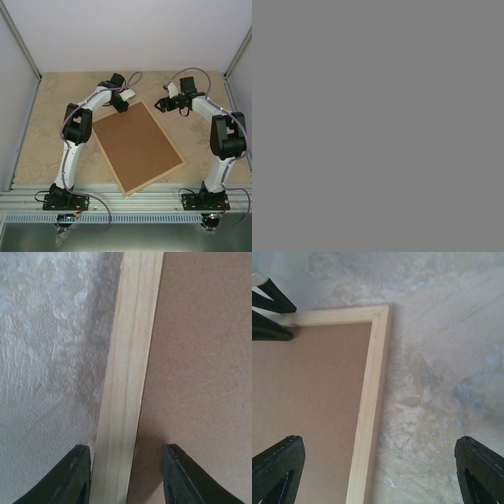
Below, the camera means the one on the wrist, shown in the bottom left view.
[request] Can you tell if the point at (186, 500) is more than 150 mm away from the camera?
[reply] No
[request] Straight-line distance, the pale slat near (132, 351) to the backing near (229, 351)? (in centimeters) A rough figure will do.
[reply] Approximately 4 cm
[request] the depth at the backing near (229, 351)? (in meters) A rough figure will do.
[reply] Approximately 0.10 m
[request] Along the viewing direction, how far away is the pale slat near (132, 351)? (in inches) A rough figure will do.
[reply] Approximately 3 in
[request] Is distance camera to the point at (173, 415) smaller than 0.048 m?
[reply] No
